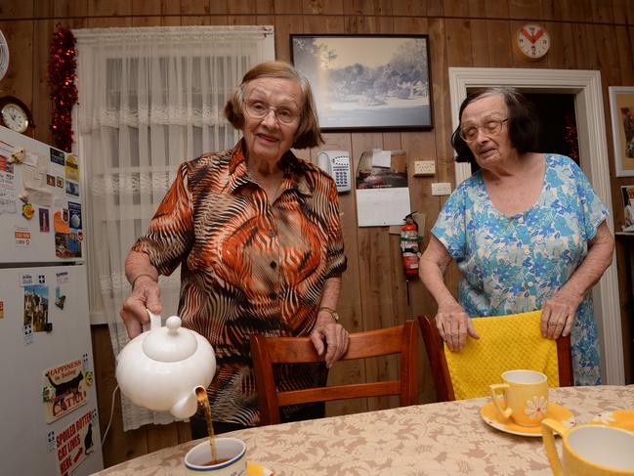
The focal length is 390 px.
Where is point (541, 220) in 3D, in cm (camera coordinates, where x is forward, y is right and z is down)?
(127, 73, -6)

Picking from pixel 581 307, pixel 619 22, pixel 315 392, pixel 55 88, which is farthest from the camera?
pixel 619 22

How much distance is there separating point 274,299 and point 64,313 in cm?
133

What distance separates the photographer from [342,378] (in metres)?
2.42

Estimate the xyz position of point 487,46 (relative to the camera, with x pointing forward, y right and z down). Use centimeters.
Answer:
(260, 114, -128)

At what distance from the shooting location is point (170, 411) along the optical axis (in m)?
0.51

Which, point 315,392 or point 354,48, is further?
point 354,48

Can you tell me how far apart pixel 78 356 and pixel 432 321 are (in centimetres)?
175

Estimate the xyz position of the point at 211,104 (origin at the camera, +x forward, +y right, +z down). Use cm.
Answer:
(235, -63, -80)

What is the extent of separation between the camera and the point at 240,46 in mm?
2365

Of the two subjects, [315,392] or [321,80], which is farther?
[321,80]

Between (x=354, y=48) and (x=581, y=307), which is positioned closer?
(x=581, y=307)

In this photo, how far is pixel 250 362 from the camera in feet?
3.51

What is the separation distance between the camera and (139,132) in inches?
90.0

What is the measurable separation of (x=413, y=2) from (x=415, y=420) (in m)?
2.64

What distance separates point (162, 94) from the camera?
232cm

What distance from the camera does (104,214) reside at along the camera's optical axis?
7.45 feet

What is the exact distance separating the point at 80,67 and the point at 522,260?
8.41 ft

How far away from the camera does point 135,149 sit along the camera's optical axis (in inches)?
91.4

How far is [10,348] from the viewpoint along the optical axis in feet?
5.01

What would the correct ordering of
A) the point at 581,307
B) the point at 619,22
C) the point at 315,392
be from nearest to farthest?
1. the point at 315,392
2. the point at 581,307
3. the point at 619,22

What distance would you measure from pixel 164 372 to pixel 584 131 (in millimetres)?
3181

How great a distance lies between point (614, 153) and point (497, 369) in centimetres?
256
